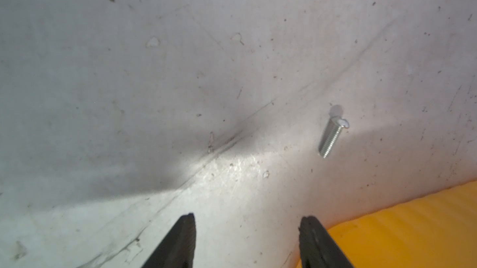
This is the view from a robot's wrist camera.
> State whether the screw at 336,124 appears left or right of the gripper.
Right
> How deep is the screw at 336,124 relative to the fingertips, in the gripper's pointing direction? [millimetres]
About 41 mm
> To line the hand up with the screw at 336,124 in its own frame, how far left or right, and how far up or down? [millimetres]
47 mm right; 24 mm up
